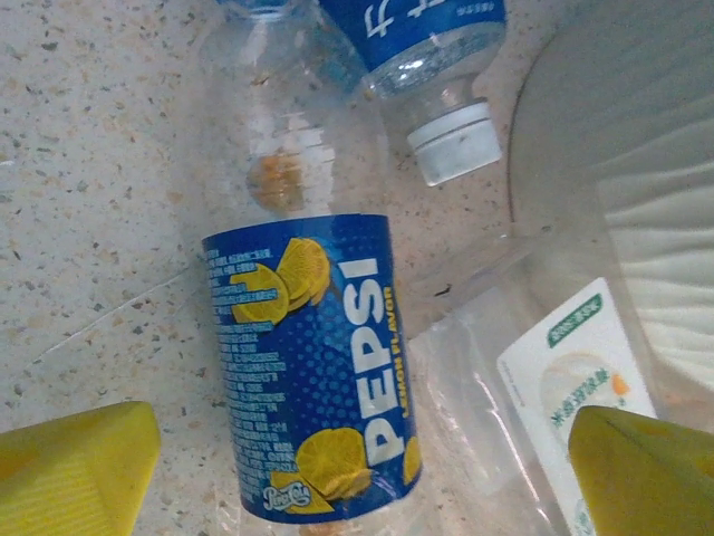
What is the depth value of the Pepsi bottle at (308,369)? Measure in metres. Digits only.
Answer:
0.109
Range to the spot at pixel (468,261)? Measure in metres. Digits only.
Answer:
0.203
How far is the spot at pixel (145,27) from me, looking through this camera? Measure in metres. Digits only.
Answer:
0.150
